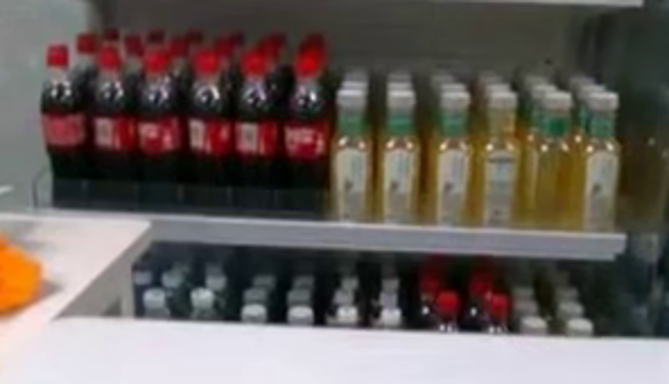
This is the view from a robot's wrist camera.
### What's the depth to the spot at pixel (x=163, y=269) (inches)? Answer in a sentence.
The camera is 50.0 inches from the spot at pixel (x=163, y=269).

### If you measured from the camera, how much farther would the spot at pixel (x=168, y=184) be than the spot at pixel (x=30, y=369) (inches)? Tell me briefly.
Around 23.3 inches deeper.

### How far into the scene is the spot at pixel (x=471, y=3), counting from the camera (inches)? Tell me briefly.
Estimated at 52.1 inches.

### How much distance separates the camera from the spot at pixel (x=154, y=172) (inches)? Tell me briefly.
Around 43.4 inches.

